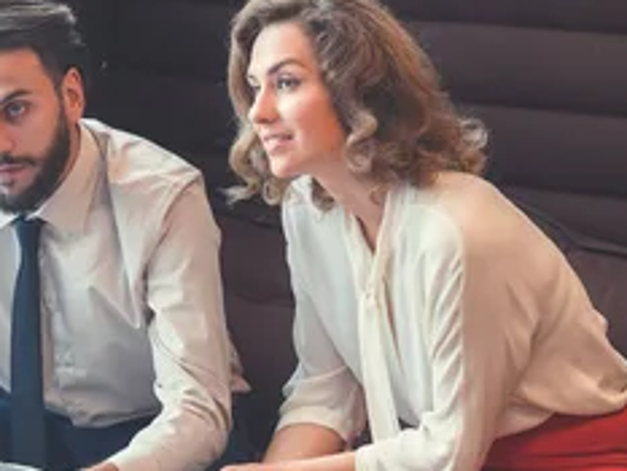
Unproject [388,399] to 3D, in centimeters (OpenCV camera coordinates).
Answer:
(10, 21, 288)

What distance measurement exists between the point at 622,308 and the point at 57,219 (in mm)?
805

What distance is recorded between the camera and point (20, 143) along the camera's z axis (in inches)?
115

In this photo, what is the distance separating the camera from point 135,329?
3.06m

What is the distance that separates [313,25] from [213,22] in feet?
2.17

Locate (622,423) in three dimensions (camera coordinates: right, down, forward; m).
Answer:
(0.40, 0.24, 2.86)

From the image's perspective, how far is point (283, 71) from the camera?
285cm

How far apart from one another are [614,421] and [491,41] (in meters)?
0.67

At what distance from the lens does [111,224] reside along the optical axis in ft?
10.0

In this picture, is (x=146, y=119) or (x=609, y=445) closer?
(x=609, y=445)

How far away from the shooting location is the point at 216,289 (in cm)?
303

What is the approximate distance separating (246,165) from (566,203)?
20.8 inches

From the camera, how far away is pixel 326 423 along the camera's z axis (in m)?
3.01

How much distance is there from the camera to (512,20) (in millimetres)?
3229

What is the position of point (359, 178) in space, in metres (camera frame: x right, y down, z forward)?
(0.06, -0.07, 2.84)

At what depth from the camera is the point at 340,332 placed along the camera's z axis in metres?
2.99

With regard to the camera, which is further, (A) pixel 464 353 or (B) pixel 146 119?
(B) pixel 146 119

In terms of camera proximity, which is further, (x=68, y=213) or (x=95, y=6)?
(x=95, y=6)

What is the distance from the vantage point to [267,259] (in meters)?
3.42

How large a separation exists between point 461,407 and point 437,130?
1.24 ft

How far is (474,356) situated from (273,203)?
42 cm
